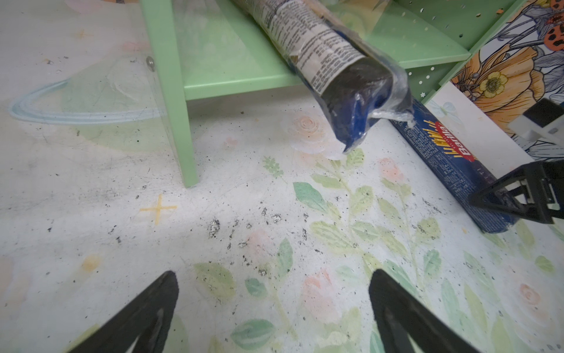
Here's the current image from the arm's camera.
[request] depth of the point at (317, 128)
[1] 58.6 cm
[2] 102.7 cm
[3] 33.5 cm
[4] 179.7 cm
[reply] [3]
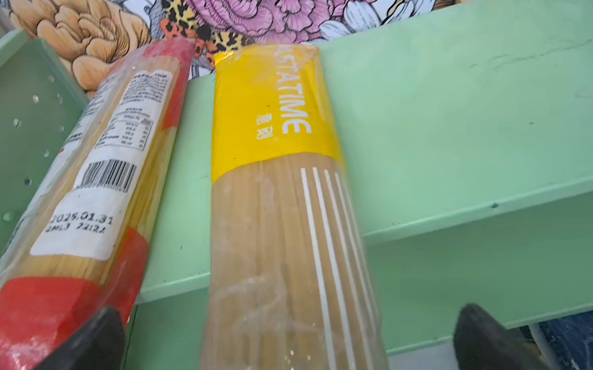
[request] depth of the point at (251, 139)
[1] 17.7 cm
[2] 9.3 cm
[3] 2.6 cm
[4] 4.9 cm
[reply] [1]
